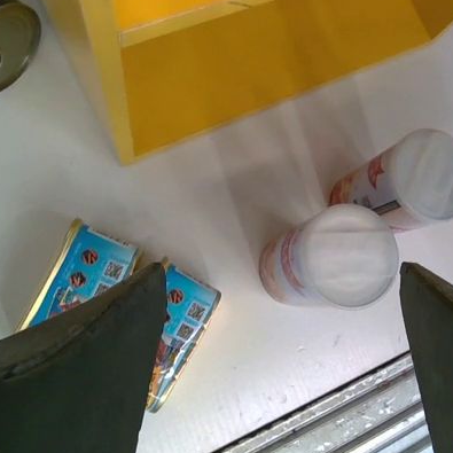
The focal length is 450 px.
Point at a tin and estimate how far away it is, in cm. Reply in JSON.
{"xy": [93, 263], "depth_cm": 29.8}
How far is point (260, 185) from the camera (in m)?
0.40
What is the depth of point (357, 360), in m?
0.39
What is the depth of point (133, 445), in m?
0.12
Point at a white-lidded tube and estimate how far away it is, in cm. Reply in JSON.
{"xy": [335, 260], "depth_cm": 27.3}
